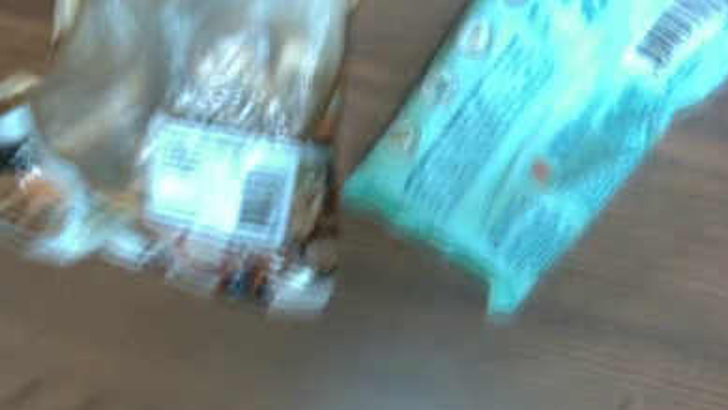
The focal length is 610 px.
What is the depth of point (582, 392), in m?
0.234
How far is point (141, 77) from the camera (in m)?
0.206
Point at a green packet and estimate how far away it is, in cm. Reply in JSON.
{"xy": [603, 36], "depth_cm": 18.6}
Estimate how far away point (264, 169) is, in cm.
21.2
